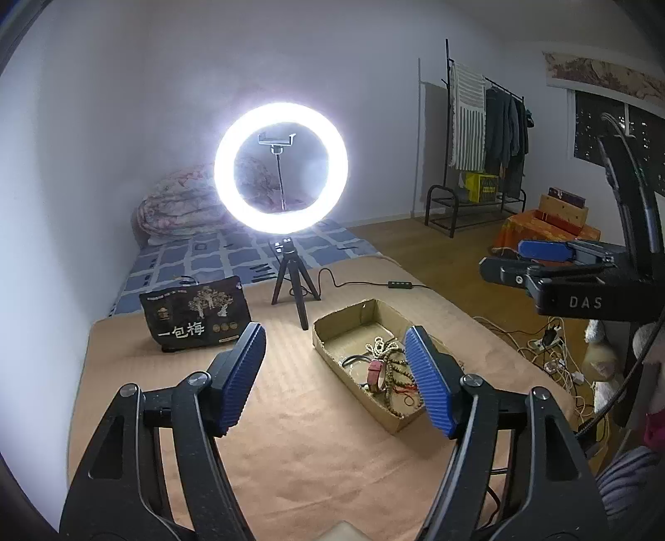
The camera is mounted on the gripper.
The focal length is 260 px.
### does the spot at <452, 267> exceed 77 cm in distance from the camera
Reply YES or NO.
YES

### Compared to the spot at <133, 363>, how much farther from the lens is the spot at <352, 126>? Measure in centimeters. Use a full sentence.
The spot at <352, 126> sits deeper in the scene than the spot at <133, 363>, by 131 cm.

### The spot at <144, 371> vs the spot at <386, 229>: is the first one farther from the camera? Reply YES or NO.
NO

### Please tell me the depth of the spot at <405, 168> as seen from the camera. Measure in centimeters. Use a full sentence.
Seen from the camera, the spot at <405, 168> lies at a depth of 209 cm.

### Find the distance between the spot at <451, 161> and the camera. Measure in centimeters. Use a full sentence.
Seen from the camera, the spot at <451, 161> lies at a depth of 178 cm.

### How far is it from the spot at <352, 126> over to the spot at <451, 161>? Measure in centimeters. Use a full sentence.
The estimated distance from the spot at <451, 161> to the spot at <352, 126> is 83 cm.

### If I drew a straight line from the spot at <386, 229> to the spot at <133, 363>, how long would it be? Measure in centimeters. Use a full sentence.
The straight-line distance between the spot at <386, 229> and the spot at <133, 363> is 195 cm.

